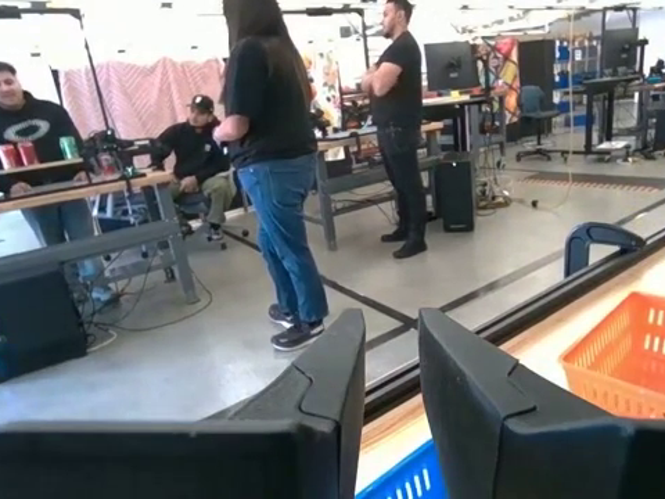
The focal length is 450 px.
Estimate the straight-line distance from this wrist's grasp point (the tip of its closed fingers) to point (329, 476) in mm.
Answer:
62

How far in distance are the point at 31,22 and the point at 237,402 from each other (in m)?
2.870

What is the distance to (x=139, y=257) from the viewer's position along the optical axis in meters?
3.177

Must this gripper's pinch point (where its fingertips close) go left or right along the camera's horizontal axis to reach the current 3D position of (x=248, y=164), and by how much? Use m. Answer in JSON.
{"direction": "left", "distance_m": 0.327}

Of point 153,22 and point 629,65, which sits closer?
point 153,22

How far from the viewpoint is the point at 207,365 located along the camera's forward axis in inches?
84.95

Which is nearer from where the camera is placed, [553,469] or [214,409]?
[553,469]

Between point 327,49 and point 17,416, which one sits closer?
point 17,416

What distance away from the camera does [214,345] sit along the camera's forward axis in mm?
2326

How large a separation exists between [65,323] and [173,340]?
1.800ft

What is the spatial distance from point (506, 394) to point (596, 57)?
17.776 ft

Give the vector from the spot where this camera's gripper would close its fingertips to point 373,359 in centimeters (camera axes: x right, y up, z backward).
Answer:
(16.6, -46.6, -186.0)

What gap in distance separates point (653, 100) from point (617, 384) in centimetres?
569.4

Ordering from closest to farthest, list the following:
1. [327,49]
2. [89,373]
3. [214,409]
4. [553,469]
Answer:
[553,469]
[214,409]
[89,373]
[327,49]

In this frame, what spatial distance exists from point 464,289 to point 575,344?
2229 millimetres

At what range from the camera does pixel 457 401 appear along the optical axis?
0.247ft

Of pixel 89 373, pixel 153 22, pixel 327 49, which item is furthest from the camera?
pixel 327 49

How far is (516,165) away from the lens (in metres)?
5.139

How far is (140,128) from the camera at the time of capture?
3567 millimetres

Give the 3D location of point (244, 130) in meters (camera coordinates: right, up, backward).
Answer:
(-0.309, 0.419, -1.606)

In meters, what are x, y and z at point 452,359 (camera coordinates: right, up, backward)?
(0.021, -0.019, -0.078)

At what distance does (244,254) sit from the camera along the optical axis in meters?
3.691

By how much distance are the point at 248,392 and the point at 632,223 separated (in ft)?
9.135

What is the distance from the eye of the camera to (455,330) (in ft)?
0.291

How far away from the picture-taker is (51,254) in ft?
7.638

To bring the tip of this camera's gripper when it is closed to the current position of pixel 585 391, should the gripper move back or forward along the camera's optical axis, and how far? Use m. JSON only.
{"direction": "forward", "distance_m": 0.205}

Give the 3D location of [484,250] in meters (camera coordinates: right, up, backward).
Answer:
(1.031, -0.005, -2.997)
